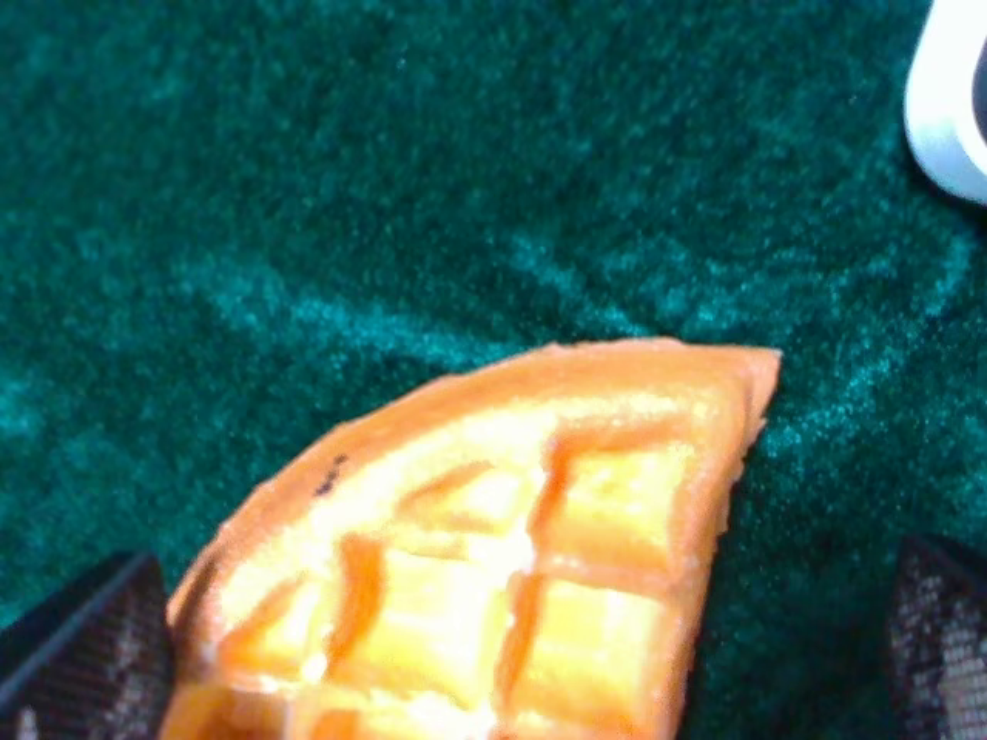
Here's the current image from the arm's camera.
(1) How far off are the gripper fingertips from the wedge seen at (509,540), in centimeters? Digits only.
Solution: 0.9
